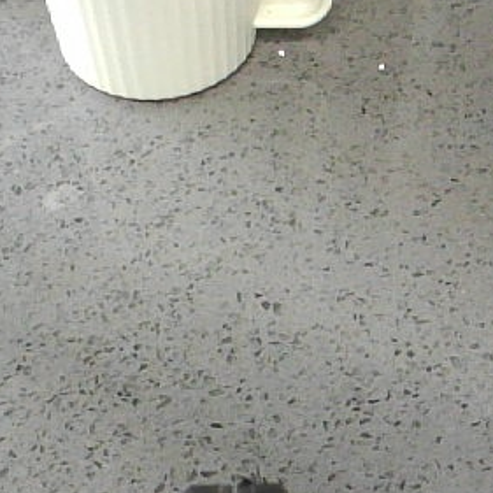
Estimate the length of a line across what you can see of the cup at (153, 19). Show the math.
True size ~ 9.6 cm
Endpoints: (51, 19), (318, 19)
Size in the image = 318 - 51 = 267 px
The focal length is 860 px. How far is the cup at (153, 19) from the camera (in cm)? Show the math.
Distance from the camera = focal length * true size / size in the image = 860 * 9.6 / 267 = 30.9 cm
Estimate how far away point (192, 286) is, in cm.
26.7
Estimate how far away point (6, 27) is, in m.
0.34
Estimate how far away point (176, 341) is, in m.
0.26
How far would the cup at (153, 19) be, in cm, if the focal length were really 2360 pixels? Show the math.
Distance from the camera = focal length * true size / size in the image = 2360 * 9.6 / 267 = 84.9 cm
